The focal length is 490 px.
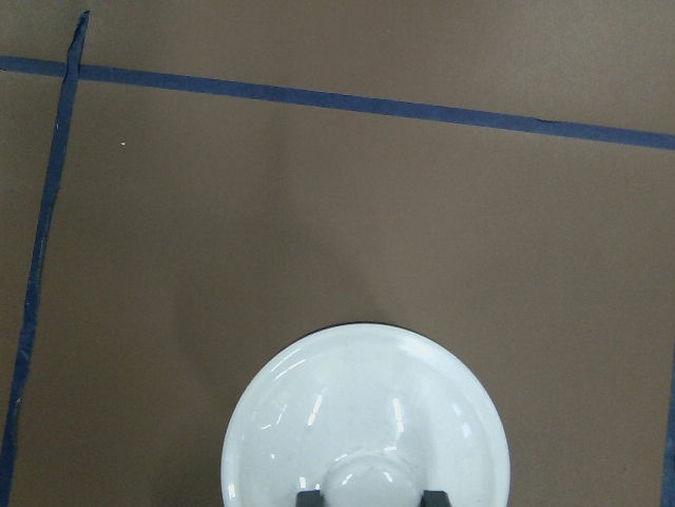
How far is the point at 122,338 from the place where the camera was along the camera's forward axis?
0.995 feet

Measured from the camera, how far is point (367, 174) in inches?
12.10

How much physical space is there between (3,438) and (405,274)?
0.268 meters

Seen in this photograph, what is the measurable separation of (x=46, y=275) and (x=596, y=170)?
35.0cm

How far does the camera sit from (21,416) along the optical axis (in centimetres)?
30.1

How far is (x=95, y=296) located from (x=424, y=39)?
26.3 cm

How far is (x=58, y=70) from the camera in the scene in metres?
0.313

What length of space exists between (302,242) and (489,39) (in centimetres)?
17.5

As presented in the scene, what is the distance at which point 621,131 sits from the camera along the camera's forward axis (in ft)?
1.007

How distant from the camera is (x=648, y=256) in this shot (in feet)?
0.992

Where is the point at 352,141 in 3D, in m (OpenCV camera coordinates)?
(0.010, -0.072, 0.309)

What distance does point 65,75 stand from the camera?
1.027ft

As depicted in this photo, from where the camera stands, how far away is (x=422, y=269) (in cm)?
30.4

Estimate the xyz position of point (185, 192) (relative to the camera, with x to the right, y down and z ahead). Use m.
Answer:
(-0.096, -0.040, 0.308)

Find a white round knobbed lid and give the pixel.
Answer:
(359, 412)
